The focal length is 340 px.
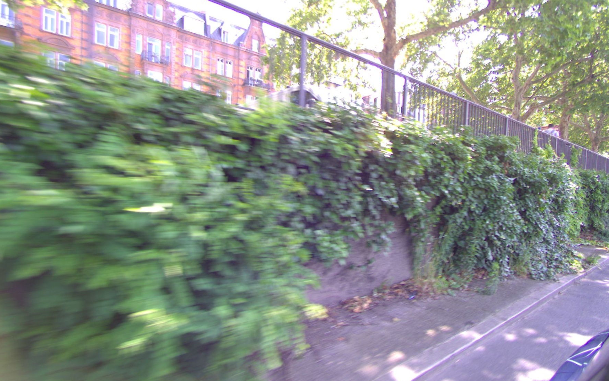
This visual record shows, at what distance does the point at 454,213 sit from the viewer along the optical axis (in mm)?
5104

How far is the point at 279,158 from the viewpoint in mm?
2684

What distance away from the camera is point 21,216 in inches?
65.9

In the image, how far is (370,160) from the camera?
139 inches

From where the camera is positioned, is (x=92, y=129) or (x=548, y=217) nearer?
(x=92, y=129)

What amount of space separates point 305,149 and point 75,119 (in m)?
1.65

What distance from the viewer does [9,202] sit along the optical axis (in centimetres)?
129

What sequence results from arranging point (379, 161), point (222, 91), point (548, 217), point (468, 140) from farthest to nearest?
point (548, 217) → point (468, 140) → point (379, 161) → point (222, 91)

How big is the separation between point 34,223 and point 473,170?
516 cm

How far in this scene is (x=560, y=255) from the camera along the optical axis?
6.71 m

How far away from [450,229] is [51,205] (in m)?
5.14

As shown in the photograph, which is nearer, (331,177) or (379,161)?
(331,177)

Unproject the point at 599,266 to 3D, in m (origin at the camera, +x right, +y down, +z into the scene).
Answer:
(6.06, 1.49, 7.06)

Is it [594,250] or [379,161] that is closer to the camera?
[379,161]

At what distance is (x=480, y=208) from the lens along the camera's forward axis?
5.22 meters

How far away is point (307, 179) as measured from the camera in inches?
115

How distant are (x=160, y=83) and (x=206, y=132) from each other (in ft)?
1.65

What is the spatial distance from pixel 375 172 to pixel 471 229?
2634mm

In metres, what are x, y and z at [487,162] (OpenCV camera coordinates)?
(2.79, -0.40, 5.21)

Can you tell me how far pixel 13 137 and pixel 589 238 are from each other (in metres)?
14.3

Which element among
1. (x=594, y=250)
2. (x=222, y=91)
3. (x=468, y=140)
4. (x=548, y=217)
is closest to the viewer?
(x=222, y=91)

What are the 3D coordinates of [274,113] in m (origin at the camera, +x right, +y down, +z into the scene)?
(-0.25, -0.61, 2.80)

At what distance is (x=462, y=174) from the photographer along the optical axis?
4978mm
